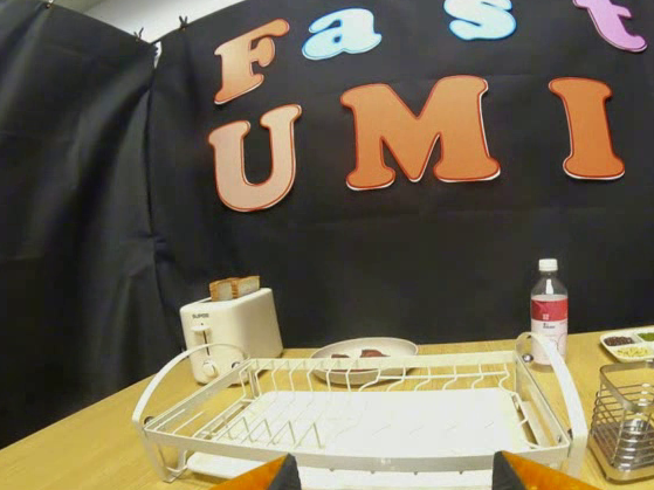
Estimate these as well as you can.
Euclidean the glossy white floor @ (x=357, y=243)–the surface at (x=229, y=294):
not in view
